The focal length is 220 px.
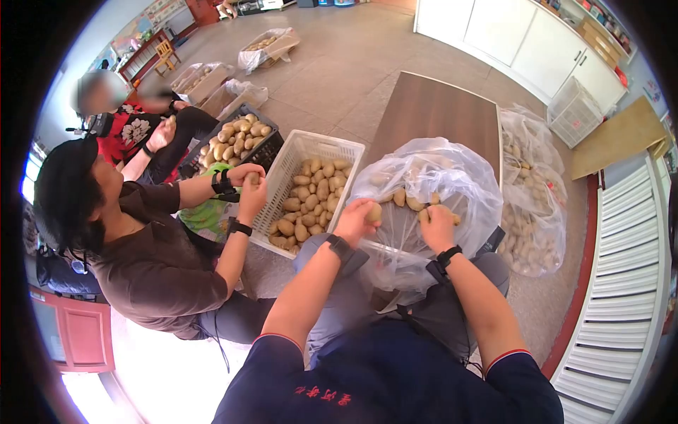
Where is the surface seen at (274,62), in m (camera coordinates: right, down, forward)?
(-0.662, -1.312, 1.341)

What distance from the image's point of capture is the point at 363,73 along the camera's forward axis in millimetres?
1259

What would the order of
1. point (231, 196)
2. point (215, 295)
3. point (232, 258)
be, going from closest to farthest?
point (215, 295)
point (232, 258)
point (231, 196)

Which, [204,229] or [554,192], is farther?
[554,192]

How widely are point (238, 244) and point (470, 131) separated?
0.963 meters

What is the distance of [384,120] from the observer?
2.673 feet

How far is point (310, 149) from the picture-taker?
885 mm

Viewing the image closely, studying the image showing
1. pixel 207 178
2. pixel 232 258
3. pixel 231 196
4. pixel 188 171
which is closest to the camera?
pixel 232 258

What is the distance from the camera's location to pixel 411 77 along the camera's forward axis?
2.978 ft

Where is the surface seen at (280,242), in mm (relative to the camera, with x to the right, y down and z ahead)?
(-292, 81, 818)

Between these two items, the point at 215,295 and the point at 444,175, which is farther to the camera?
the point at 444,175

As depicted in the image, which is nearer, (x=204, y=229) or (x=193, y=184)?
(x=193, y=184)

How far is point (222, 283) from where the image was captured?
16.75 inches

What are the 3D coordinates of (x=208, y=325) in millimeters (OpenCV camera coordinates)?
(-451, 319, 500)

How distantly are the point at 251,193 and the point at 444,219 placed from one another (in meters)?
0.521

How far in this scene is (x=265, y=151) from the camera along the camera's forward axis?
839mm

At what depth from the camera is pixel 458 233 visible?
0.627 meters

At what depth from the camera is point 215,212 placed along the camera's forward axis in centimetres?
63.3

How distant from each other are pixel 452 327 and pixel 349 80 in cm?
146.4

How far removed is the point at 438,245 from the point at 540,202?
3.036 feet

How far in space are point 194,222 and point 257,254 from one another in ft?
1.297

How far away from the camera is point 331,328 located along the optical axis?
480mm

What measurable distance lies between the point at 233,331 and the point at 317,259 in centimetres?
31.5
